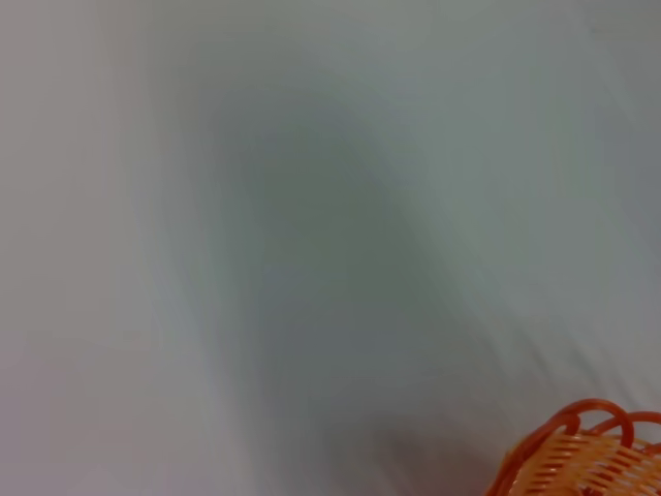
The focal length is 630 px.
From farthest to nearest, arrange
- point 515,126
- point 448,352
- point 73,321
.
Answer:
point 515,126, point 448,352, point 73,321

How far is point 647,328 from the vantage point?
308 millimetres

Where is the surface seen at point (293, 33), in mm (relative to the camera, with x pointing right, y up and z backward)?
(-14, 100, -292)

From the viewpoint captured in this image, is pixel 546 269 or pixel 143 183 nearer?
pixel 143 183

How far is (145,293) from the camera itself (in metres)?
0.220

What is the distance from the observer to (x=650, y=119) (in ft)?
1.218

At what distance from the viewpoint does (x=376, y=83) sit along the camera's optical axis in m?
0.299

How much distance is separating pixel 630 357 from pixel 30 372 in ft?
0.837

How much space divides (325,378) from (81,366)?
85 millimetres

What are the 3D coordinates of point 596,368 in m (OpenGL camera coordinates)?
(0.123, -0.053, -0.286)

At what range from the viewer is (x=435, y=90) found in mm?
312

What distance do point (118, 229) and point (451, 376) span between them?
0.462ft

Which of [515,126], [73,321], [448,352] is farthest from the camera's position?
[515,126]

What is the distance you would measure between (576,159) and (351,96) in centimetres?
12.9

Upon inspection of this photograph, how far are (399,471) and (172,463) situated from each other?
3.23 inches

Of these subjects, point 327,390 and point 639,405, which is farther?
point 639,405

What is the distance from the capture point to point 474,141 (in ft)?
1.014

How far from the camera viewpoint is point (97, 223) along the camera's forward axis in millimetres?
224

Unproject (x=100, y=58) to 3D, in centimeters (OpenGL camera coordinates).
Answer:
(-8.8, 7.6, -25.1)

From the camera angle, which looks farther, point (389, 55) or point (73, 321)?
point (389, 55)

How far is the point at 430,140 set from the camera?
0.298 metres

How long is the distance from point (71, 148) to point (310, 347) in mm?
114

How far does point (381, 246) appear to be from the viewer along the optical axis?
0.869 ft
